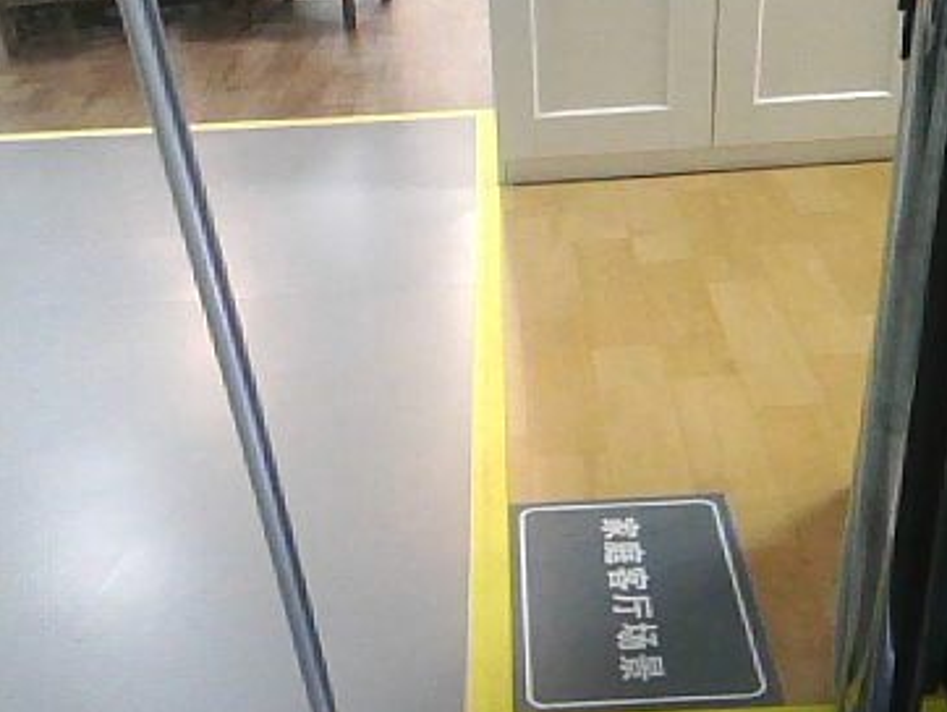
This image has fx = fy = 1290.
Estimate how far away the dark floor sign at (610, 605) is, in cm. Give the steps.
True size ≈ 29.0 cm
Opposite edges: (517, 611), (750, 598)
Size in pixels = √((750 - 517)² + (611 - 598)²) = 233 px
Depth = focal length · true size / size in pixels = 1290 · 29.0 / 233 = 160.6 cm
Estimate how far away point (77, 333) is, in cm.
237.3
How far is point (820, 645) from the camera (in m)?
1.528
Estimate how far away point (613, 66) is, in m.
2.810
